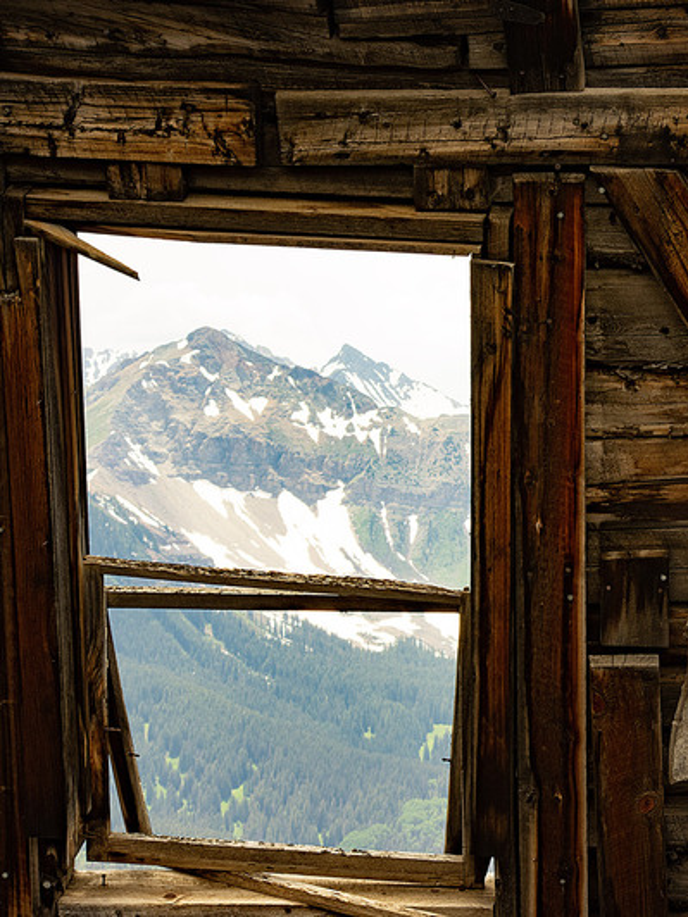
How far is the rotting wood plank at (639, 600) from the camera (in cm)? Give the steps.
Edges: (635, 550), (635, 649)
Actual size ≈ 20.9 cm
Size in pixels = 649 - 550 = 99 px
Focal length ≈ 4010 px
Distance = focal length * actual size / size in pixels = 4010 * 20.9 / 99 = 846.6 cm
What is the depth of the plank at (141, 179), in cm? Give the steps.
Edges: (106, 180), (186, 183)
Actual size ≈ 16.8 cm
Size in pixels = sqrt((186 - 106)^2 + (183 - 180)^2) = 80 px
Distance = focal length * actual size / size in pixels = 4010 * 16.8 / 80 = 842.1 cm
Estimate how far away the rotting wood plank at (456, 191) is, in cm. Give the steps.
Edges: (414, 188), (489, 191)
Actual size ≈ 16.0 cm
Size in pixels = sqrt((489 - 414)^2 + (191 - 188)^2) = 75 px
Distance = focal length * actual size / size in pixels = 4010 * 16.0 / 75 = 855.5 cm
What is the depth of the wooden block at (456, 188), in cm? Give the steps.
Edges: (414, 187), (490, 189)
Actual size ≈ 16.0 cm
Size in pixels = sqrt((490 - 414)^2 + (189 - 187)^2) = 76 px
Distance = focal length * actual size / size in pixels = 4010 * 16.0 / 76 = 844.2 cm
